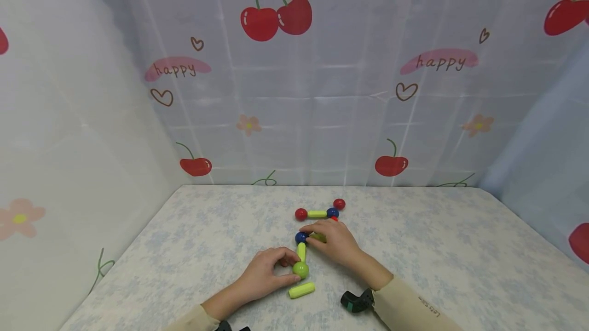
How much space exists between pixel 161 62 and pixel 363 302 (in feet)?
2.29

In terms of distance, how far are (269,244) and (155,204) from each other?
37.1 centimetres

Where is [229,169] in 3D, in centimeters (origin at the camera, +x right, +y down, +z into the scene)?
(-20.6, 1.6, 72.2)

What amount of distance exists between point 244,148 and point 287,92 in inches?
9.04

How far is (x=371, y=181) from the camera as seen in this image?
2.333 ft

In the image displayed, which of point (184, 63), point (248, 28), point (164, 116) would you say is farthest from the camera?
point (164, 116)

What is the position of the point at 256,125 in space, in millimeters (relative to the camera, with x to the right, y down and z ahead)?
(-101, -123, 610)

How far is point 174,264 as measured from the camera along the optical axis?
0.49 m

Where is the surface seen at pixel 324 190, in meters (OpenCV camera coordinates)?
(0.102, 0.089, 0.701)

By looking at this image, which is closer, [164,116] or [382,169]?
[164,116]

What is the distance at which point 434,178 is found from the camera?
2.251ft

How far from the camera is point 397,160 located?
66.4cm

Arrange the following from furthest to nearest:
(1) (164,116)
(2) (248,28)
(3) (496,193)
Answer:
(3) (496,193), (1) (164,116), (2) (248,28)

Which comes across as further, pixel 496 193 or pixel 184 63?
pixel 496 193

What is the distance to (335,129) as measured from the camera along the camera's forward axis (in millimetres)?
610

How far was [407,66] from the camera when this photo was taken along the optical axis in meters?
0.50

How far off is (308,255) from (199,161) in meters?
0.46

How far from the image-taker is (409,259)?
484mm

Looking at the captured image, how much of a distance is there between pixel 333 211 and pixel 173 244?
41.5cm

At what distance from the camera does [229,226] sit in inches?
23.17

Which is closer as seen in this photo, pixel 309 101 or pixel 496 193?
pixel 309 101

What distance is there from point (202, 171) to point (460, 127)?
2.528 feet

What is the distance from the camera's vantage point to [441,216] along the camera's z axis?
59.0 centimetres
